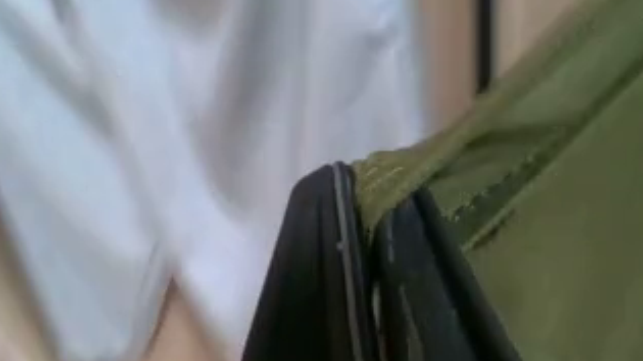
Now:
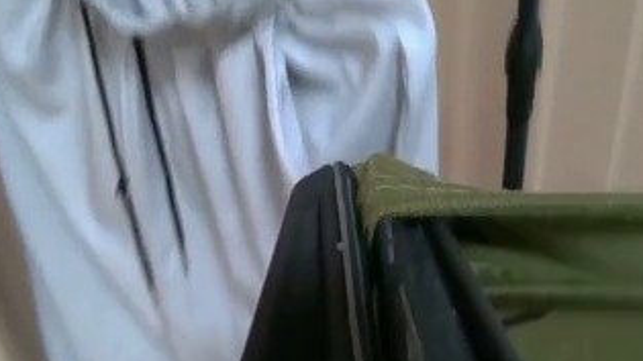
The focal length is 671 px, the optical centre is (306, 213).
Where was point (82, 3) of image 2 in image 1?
out of view
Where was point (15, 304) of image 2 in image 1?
out of view
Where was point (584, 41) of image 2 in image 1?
out of view
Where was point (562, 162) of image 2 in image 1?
out of view
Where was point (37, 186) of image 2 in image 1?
out of view
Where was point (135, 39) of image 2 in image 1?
out of view
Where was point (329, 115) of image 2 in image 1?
out of view
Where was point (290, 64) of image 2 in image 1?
out of view
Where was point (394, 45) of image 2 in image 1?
out of view
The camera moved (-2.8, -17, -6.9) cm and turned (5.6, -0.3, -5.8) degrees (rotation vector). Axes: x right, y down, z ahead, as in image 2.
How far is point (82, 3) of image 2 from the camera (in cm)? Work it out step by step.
In image 1: out of view, so can't triangulate
Depth by eye ≈ 45.1 cm
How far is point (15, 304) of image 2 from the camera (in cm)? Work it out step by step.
In image 1: out of view, so can't triangulate
Depth by eye ≈ 68.0 cm
